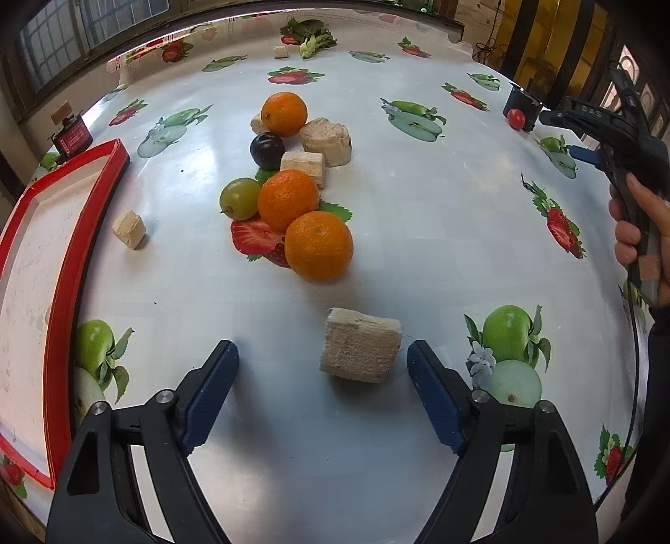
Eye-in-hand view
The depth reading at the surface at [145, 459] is 87 mm.
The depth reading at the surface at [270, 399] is 110 mm.
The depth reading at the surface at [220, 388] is 92 mm.
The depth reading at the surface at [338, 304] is 133 mm.
